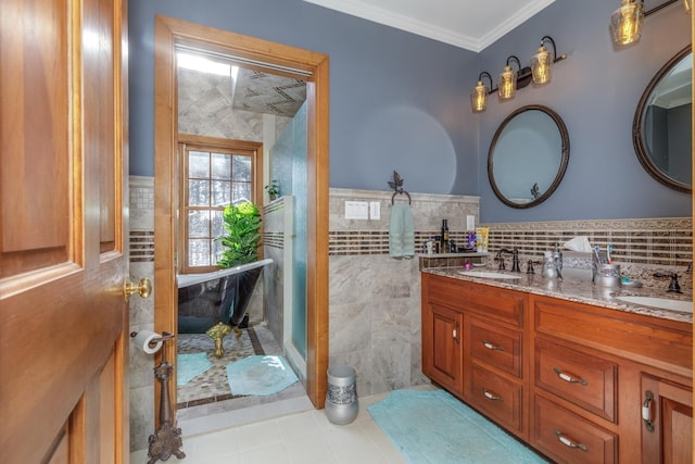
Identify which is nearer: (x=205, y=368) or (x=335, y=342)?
(x=335, y=342)

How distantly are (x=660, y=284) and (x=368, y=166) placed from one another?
176cm

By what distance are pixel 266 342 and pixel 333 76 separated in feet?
8.68

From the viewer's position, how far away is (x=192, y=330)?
3188 millimetres

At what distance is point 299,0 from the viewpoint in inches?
81.7

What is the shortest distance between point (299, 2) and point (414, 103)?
3.45 ft

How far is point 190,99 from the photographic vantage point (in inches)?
146

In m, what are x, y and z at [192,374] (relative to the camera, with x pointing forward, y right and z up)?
(2.57, -1.27, -1.17)

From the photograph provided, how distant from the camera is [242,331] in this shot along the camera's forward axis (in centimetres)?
365

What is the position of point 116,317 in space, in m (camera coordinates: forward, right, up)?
(0.72, -0.53, -0.20)

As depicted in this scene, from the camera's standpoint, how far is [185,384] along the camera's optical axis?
2416 mm

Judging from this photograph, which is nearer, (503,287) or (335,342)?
(503,287)

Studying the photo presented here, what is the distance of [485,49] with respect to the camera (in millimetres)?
2613

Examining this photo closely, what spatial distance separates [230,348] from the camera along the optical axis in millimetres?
3143

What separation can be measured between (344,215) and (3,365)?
6.37 feet

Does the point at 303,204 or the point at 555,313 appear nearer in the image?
the point at 555,313

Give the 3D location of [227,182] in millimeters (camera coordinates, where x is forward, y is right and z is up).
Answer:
(4062, -1554, 647)

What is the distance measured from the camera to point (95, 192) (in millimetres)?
578

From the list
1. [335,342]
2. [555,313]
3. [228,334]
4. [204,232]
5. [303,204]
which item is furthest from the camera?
[204,232]

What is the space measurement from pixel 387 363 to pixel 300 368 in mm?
712

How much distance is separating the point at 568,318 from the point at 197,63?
4143mm

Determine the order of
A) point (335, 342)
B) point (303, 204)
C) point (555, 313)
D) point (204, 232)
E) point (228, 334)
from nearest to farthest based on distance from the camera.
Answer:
point (555, 313)
point (335, 342)
point (303, 204)
point (228, 334)
point (204, 232)

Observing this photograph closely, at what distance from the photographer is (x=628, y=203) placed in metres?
1.73
